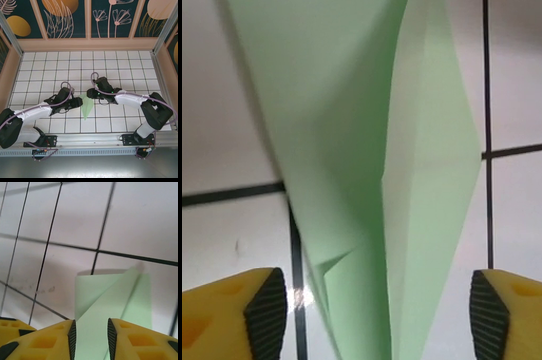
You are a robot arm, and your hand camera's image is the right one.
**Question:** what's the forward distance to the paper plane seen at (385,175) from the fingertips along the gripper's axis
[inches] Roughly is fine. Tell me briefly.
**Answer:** About 3 inches, forward only.

